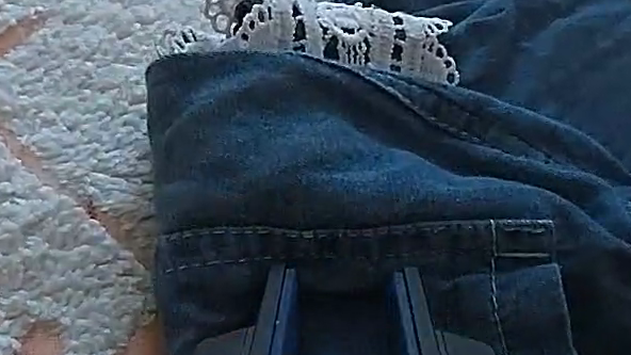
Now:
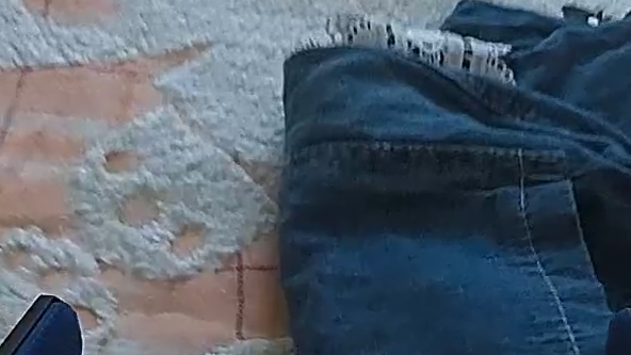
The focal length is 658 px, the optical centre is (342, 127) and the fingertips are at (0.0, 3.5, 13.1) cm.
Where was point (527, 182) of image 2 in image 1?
[500, 265]
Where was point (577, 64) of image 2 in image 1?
[524, 38]
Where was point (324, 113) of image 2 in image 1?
[217, 178]
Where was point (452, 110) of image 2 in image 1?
[391, 142]
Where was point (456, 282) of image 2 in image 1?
out of view
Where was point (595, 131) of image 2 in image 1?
[574, 154]
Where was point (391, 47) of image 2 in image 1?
[301, 45]
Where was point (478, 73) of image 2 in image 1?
[416, 71]
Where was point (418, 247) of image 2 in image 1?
out of view
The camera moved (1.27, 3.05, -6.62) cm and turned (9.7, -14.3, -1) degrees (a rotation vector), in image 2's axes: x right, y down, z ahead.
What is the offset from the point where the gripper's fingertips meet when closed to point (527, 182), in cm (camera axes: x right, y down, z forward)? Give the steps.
Match in image 1: (500, 265)
Lens distortion: small
Corrected for the turn = (500, 265) rotated by (-9.7, 14.3, 1) degrees = (700, 413)
Disparity in y = 413 − 182 = 231 px
Pixels from centre = 413 − 127 = 286 px
Depth = (focal length × move down − pixels from centre × move ahead) ÷ disparity = (658 × 3.05 − 286 × (-6.62)) ÷ 231 = (2006.9 − (-1893.32)) ÷ 231 = 3900.22 ÷ 231 = 16.9 cm
Right of the camera ≈ 4.9 cm
Down from the camera ≈ 1.5 cm
Offset = (right, down, depth) − fingertips = (4.9, 1.5, 16.9) − (0.0, 3.5, 13.1) = (4.9, -2.0, 3.8) cm
Between the fingers? no
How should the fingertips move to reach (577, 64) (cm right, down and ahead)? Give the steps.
Match in image 1: (524, 38)
Lens distortion: small
Corrected for the turn = (524, 38) rotated by (-9.7, 14.3, 1) degrees = (717, 152)
Disparity in x = 717 − 577 = 140 px
Pixels from centre = 717 − 342 = 375 px
Depth = (focal length × move right − pixels from centre × move ahead) ÷ disparity = (658 × 1.27 − 375 × (-6.62)) ÷ 140 = (835.66 − (-2482.5)) ÷ 140 = 3318.16 ÷ 140 = 23.7 cm
Right of the camera ≈ 8.9 cm
Down from the camera ≈ -2.4 cm
Offset = (right, down, depth) − fingertips = (8.9, -2.4, 23.7) − (0.0, 3.5, 13.1) = (8.9, -5.9, 10.6) cm
Between the fingers? no
